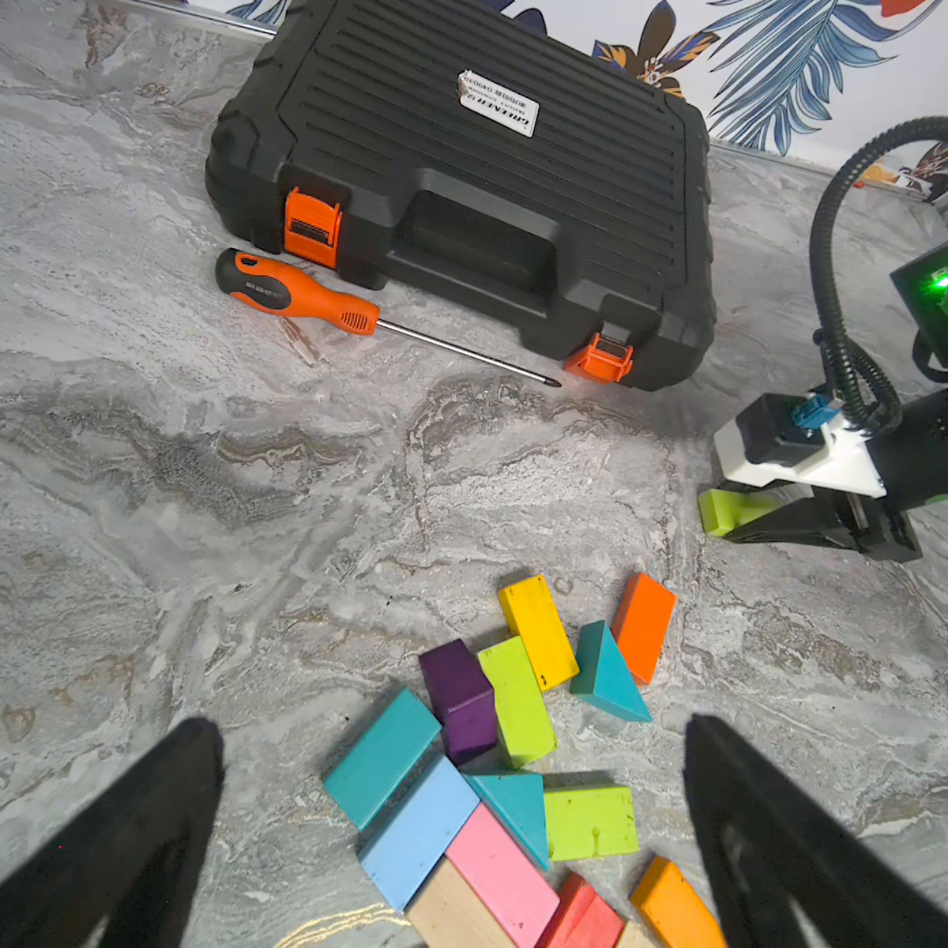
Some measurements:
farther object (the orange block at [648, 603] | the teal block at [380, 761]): orange block
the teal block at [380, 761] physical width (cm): 3.0
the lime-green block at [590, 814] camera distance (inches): 11.6
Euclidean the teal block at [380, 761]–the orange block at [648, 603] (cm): 19.3
